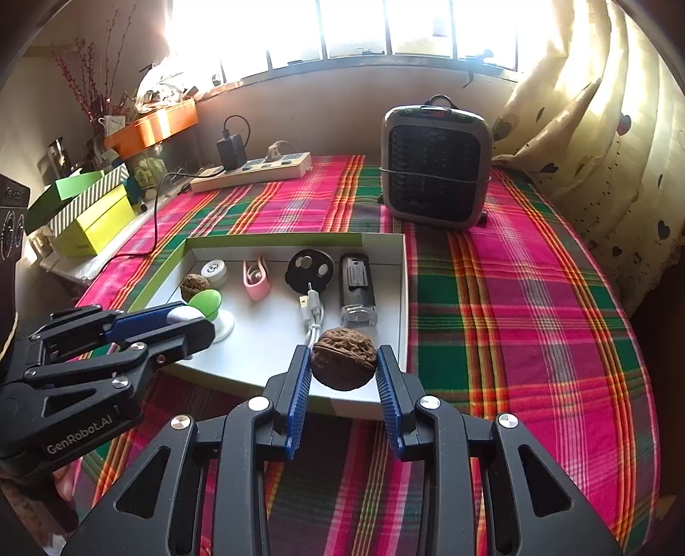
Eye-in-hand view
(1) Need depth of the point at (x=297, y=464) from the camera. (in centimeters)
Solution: About 13.2 centimeters
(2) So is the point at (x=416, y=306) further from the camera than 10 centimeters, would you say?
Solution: Yes
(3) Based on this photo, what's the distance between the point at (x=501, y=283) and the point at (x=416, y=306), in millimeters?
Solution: About 91 millimeters
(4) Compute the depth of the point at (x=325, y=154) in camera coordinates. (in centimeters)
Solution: About 56.0 centimeters
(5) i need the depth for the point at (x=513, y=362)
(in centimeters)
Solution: About 15.9 centimeters
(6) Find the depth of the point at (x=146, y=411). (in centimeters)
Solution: About 15.5 centimeters
